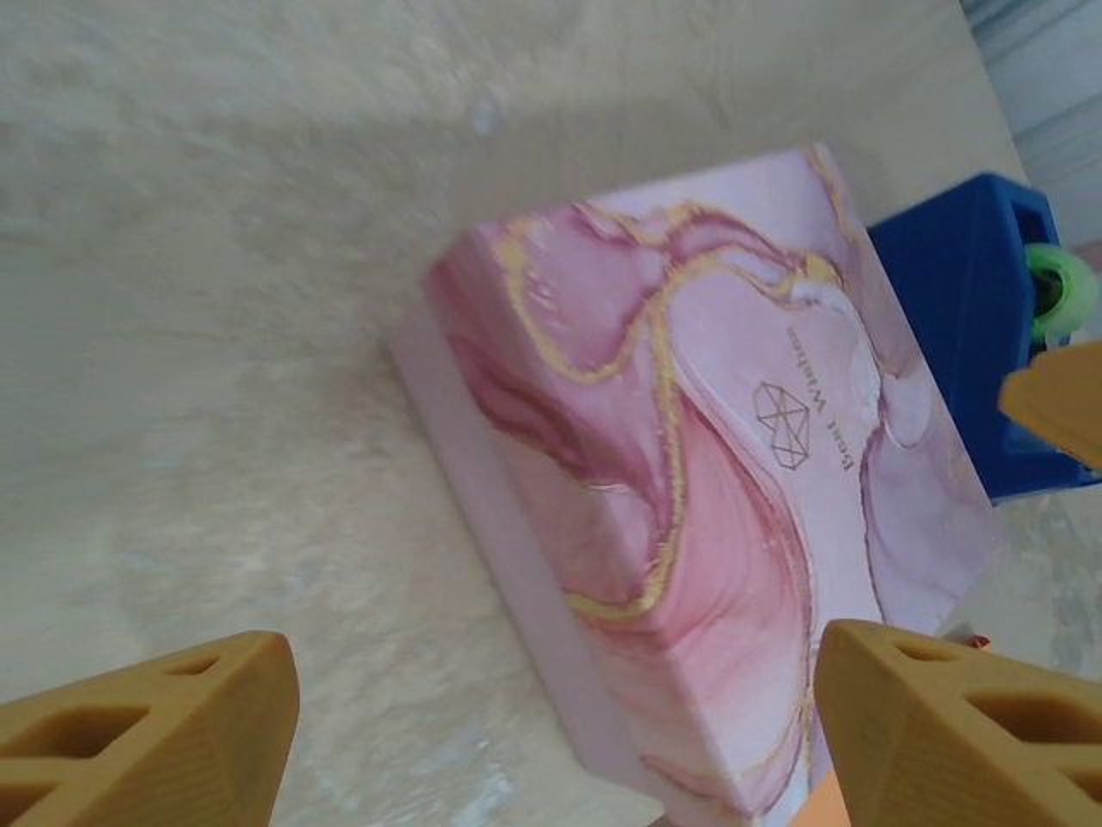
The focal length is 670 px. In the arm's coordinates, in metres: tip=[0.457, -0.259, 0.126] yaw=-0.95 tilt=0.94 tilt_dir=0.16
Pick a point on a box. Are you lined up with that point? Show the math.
Box: at (672, 386)
Spot straight below the gripper: (347, 653)
Gap right in the image: about 0.052 m
Gap up in the image: about 0.061 m
Image right, in the arm's axes = (cos(yaw), sin(yaw)) = (cos(-0.95), sin(-0.95)) = (0.582, -0.813)
Image up, in the arm's axes = (-sin(yaw), cos(yaw)) = (0.813, 0.582)
Move = gap right * image right + gap up * image up = 0.052 * (0.582, -0.813) + 0.061 * (0.813, 0.582) = (0.080, -0.007) m
New position = tip + move = (0.457, -0.259) + (0.080, -0.007) = (0.537, -0.266) m
Distance to move = sqrt(0.080^2 + (-0.007)^2) = 0.080 m
Lined up (within 0.02 m)? 0.080 >= 0.02, so no
